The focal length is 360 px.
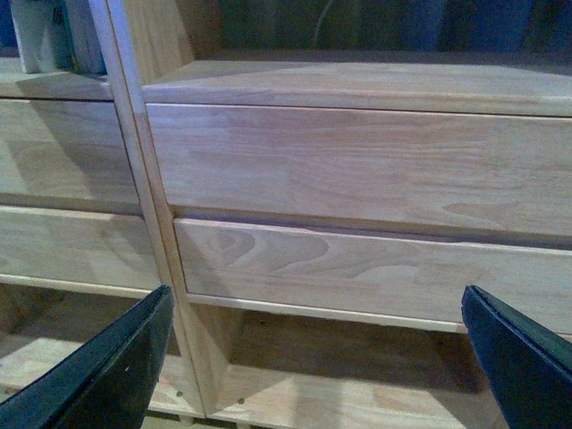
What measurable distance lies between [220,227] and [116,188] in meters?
0.144

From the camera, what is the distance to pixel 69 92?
15.80 inches

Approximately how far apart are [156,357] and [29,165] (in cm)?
49.4

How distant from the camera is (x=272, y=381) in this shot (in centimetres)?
78.9

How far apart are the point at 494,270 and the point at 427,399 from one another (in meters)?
0.450

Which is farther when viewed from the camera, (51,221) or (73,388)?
(51,221)

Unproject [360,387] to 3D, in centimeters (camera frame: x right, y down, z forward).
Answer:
(16.3, 37.0, 77.4)

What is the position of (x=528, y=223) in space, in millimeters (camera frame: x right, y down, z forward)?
(273, 6, 397)

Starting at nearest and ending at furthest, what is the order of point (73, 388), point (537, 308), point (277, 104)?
point (73, 388)
point (277, 104)
point (537, 308)

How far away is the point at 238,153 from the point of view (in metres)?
0.403

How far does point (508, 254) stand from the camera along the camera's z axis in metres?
0.423

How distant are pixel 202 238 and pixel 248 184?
0.113m

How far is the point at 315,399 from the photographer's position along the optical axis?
2.466 feet

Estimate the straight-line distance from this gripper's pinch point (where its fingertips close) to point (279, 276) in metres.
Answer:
0.402

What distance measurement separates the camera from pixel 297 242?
46.1cm

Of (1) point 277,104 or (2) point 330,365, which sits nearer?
(1) point 277,104

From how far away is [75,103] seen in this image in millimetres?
407

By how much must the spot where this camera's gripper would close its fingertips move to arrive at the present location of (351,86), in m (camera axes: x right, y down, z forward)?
(0.060, -0.160, 0.269)

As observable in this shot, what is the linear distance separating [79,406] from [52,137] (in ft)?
1.537

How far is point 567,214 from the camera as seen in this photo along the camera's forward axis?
0.383 meters

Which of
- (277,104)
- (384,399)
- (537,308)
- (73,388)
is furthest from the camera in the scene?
(384,399)

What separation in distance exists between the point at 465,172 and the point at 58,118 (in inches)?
18.40

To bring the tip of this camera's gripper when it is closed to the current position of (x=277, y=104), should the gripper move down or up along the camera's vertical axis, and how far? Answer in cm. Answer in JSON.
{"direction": "up", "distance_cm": 14.1}

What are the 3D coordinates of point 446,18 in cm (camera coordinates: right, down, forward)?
(29.5, -36.8, 64.8)

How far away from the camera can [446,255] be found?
437mm

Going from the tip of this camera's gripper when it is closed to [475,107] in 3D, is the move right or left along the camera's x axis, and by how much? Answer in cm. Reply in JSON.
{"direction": "right", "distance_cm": 17.6}
